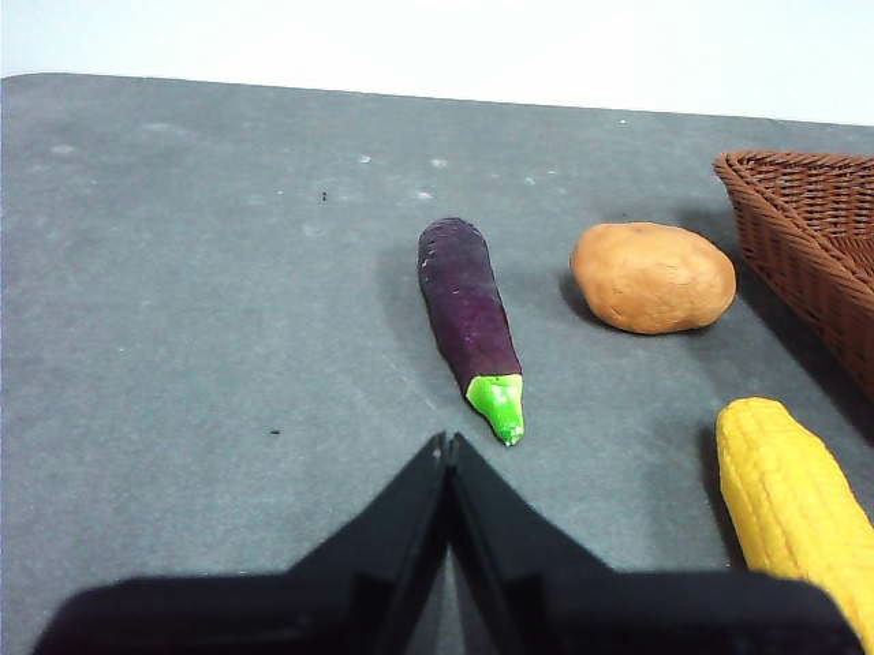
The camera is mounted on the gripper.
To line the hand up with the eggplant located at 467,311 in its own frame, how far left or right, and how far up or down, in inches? 0.4 right; 1.1 down
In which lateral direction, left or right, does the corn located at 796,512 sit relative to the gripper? right
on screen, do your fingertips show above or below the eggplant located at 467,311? below
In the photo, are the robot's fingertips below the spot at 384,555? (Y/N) N
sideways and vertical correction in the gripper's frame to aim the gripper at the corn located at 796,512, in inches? 4.8 right; 2.5 down
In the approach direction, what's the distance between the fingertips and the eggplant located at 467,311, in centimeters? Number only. 17.8
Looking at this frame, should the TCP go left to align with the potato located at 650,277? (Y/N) N
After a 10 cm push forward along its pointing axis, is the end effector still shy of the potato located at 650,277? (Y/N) Y
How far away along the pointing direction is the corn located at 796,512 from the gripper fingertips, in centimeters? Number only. 6.6
